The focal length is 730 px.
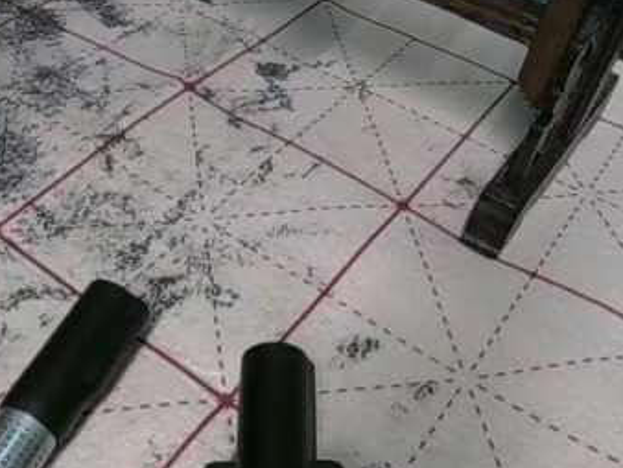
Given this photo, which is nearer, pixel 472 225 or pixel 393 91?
pixel 472 225

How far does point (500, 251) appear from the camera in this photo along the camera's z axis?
0.248 metres

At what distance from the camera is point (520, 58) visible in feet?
1.104

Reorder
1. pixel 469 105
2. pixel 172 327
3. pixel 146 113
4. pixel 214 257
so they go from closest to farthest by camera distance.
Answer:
pixel 172 327, pixel 214 257, pixel 146 113, pixel 469 105

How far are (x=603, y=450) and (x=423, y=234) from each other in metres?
0.087

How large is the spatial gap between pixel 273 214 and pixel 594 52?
0.365 feet

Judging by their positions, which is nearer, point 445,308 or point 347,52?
point 445,308

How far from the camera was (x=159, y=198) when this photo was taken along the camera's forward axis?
251 millimetres

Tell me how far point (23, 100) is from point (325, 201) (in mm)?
127

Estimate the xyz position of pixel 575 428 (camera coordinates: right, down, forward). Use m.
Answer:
(0.073, 0.054, 0.208)

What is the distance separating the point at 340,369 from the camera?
0.213m

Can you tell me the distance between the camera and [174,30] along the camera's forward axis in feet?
1.060

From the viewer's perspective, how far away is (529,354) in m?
0.224

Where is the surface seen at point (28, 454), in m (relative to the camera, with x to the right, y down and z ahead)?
(-0.069, 0.054, 0.171)

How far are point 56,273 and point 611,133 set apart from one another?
0.730ft

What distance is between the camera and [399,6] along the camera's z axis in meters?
0.356

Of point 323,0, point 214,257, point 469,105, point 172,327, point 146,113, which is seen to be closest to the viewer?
point 172,327

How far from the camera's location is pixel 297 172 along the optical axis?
0.879 feet

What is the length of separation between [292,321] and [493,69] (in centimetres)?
16.8

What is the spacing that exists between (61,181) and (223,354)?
0.092 meters

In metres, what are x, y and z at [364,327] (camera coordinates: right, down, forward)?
(0.016, 0.029, 0.224)

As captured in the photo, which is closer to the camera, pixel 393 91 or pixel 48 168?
pixel 48 168

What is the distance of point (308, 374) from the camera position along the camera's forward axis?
174mm
